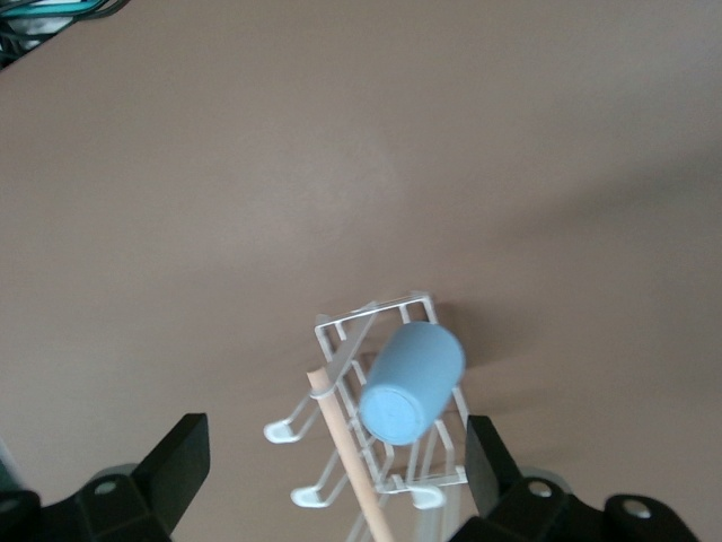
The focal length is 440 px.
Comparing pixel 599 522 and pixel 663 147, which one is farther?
pixel 663 147

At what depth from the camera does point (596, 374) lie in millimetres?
446

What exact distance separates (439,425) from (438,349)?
0.165 m

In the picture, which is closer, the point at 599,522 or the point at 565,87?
the point at 599,522

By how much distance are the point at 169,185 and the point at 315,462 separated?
1.271 ft

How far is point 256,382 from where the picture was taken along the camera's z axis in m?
0.552

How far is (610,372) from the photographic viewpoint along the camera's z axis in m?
0.442

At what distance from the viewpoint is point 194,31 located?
0.450 m

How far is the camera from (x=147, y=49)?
0.468 metres

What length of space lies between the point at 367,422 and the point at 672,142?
354 mm

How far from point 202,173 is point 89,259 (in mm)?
209

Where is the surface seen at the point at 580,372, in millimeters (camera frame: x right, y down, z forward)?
(223, 99, 449)

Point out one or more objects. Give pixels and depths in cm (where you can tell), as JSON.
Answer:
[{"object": "white wire cup holder", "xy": [339, 333]}, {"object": "light-blue cup", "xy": [412, 384], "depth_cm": 33.5}]

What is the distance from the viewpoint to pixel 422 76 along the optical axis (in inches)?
16.15

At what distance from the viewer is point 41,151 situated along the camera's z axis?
0.535 meters

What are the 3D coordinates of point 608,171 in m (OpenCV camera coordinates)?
(0.222, -0.095, 0.394)

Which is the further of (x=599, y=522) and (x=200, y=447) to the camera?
(x=200, y=447)

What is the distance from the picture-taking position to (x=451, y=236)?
444mm
